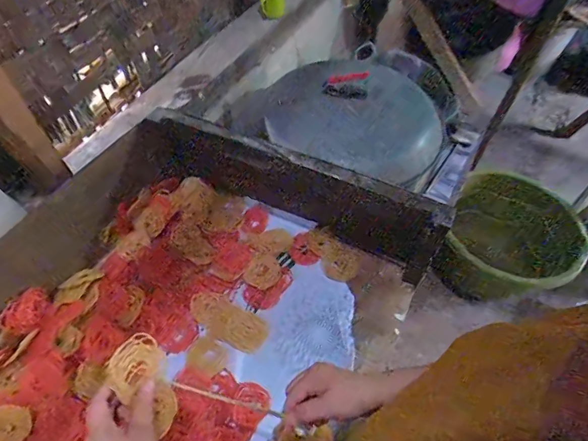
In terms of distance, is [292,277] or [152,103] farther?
[152,103]

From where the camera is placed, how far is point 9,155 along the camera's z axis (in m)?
0.564

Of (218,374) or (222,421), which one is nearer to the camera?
(222,421)

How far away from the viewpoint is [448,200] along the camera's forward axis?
1.207m

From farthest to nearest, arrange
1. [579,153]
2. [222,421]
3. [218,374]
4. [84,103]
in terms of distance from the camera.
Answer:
[579,153]
[84,103]
[218,374]
[222,421]

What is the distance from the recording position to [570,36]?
5.026 feet

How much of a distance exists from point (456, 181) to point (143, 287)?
0.986m

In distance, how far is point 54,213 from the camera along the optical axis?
62.6 cm

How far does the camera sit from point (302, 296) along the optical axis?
66.0 centimetres

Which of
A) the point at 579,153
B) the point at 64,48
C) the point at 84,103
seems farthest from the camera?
the point at 579,153

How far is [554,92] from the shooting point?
179.5cm

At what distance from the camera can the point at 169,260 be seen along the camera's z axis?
2.212 feet

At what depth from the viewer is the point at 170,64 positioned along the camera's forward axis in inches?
35.57

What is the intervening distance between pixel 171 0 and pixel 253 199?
0.457 m

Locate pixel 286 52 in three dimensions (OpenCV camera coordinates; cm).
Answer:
(-2.5, -53.8, 121.1)

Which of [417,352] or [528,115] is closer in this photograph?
[417,352]

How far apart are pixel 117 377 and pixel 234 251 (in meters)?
0.324

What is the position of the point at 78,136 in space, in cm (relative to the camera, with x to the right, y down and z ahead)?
(-43.5, -16.9, 76.2)

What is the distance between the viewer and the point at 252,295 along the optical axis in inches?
25.87

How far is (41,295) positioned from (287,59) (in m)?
0.972

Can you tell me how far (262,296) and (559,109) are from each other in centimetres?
200.9

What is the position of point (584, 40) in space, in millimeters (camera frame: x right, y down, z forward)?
(1235, -764, 1604)

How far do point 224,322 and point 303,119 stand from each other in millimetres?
627
